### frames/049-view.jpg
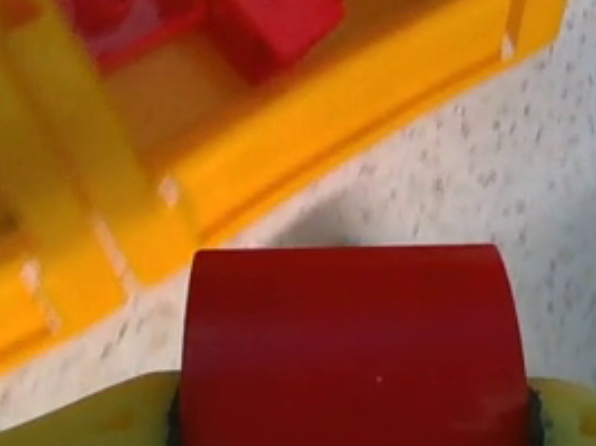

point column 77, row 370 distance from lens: 8.6 inches
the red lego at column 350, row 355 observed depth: 3.3 inches
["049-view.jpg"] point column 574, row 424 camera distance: 3.2 inches
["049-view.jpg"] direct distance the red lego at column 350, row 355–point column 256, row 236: 5.7 inches
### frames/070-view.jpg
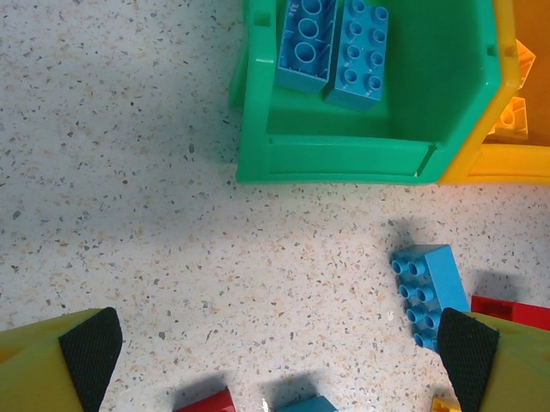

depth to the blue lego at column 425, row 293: 7.5 inches
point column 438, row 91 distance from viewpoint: 7.2 inches
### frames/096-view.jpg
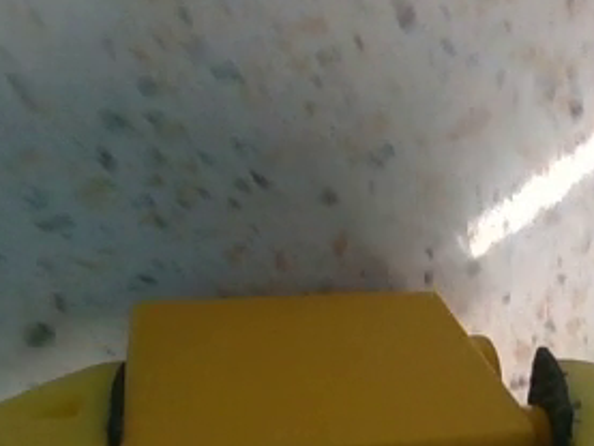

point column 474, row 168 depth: 4.4 inches
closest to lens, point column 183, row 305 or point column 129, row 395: point column 129, row 395
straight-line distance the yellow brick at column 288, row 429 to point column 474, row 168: 1.9 inches
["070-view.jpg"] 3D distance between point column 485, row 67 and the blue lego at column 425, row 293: 4.8 inches
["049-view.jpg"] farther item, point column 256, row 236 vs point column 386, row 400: point column 256, row 236
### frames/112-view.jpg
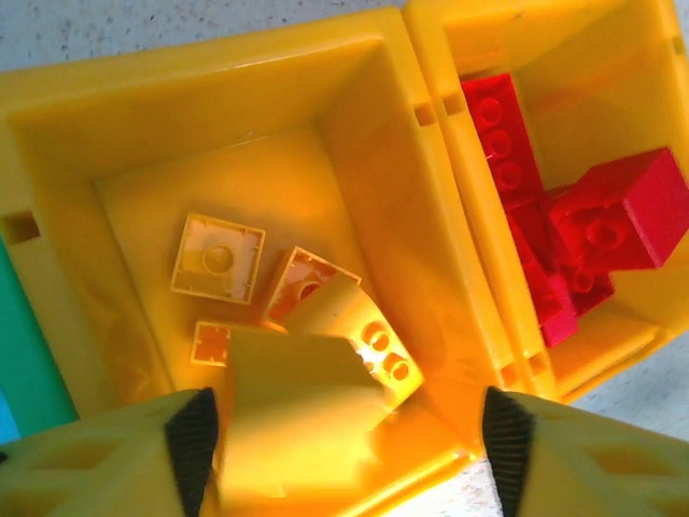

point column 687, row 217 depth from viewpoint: 6.3 inches
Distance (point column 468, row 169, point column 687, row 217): 3.9 inches
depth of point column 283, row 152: 7.5 inches
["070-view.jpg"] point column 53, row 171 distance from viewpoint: 6.9 inches
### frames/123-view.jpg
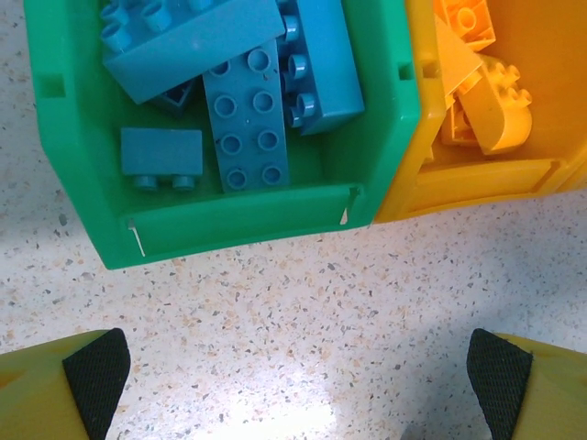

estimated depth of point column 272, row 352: 7.5 inches
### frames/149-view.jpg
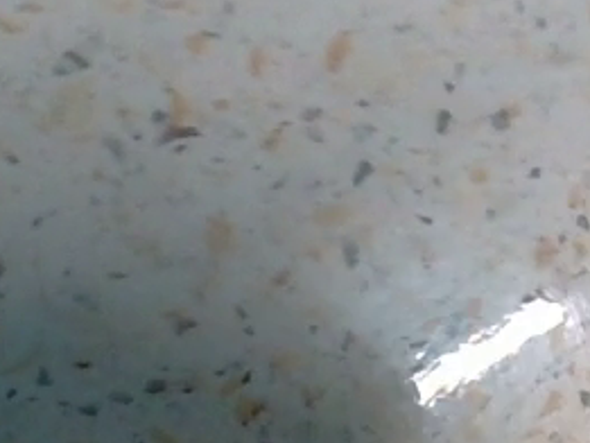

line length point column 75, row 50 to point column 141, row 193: 0.6 inches
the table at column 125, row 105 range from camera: 3.3 inches
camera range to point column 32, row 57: 3.2 inches
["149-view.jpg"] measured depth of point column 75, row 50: 3.3 inches
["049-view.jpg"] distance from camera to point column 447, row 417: 3.2 inches
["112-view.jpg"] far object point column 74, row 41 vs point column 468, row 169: point column 74, row 41
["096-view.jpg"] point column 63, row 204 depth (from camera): 4.2 inches
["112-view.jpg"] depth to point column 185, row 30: 7.1 inches
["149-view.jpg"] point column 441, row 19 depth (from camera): 3.7 inches
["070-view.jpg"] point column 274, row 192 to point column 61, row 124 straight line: 4.9 inches
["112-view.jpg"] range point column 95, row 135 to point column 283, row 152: 3.2 inches
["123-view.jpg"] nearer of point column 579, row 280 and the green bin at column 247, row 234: the green bin at column 247, row 234
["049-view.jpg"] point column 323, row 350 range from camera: 3.3 inches
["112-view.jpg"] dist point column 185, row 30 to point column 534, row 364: 7.6 inches
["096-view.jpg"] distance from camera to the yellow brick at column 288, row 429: 3.1 inches
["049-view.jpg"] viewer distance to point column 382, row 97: 7.6 inches
